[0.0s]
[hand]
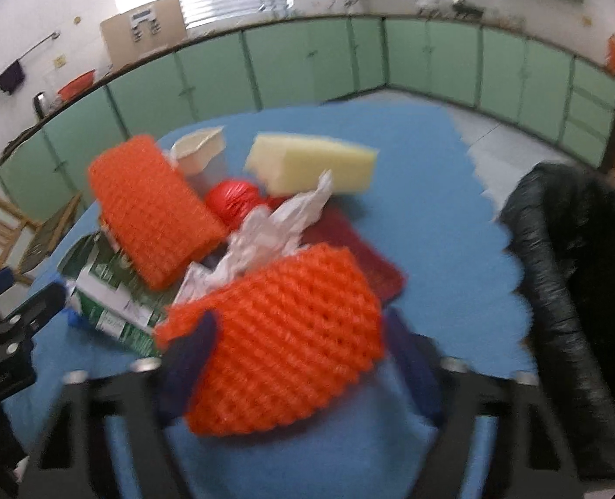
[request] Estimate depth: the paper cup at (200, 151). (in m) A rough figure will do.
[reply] 0.18 m.
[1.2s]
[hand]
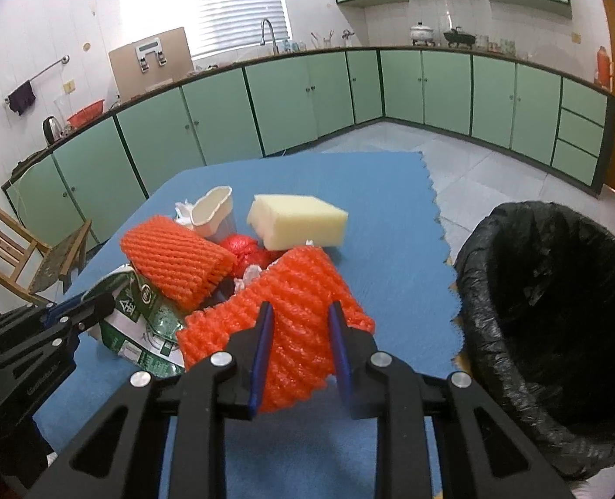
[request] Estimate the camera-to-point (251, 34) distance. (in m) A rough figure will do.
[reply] 1.66 m.
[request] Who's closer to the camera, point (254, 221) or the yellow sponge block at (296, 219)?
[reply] The yellow sponge block at (296, 219).
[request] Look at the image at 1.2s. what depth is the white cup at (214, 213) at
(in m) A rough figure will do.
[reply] 0.25 m.
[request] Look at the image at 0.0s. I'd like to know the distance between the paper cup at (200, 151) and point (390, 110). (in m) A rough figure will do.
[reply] 0.33 m.
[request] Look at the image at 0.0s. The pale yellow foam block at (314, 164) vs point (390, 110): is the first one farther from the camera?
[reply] No.
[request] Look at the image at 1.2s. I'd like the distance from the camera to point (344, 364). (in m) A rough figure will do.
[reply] 0.08 m.
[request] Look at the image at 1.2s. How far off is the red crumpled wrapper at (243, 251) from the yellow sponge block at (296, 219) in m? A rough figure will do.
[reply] 0.06 m.
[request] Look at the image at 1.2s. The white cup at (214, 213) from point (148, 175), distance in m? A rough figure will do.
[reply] 1.47 m.
